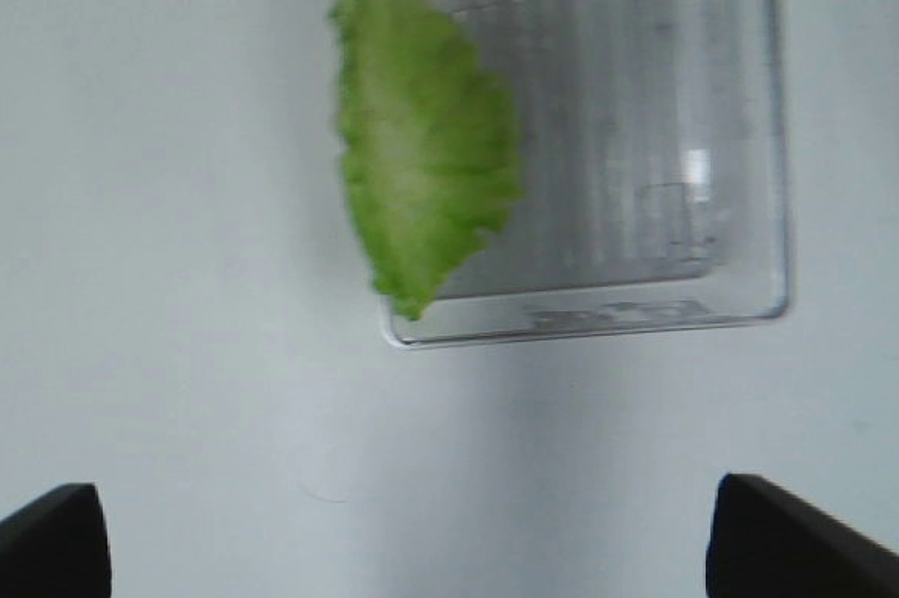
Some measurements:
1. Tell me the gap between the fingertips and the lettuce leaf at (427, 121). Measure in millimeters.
approx 184 mm
